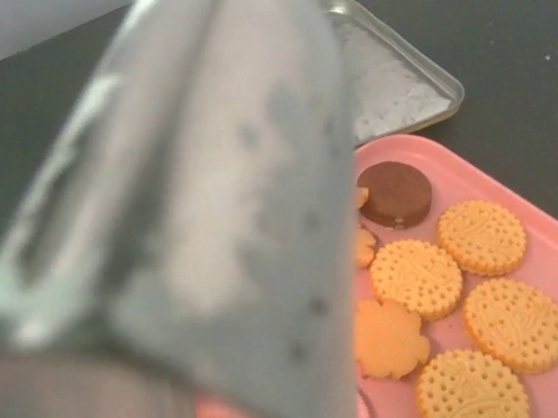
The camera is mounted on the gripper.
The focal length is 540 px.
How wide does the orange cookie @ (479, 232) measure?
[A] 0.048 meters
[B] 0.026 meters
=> [A] 0.048 meters
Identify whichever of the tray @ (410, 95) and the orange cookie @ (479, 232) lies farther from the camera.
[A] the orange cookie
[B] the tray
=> [B] the tray
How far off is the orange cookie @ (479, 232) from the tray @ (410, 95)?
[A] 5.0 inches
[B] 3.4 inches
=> [A] 5.0 inches
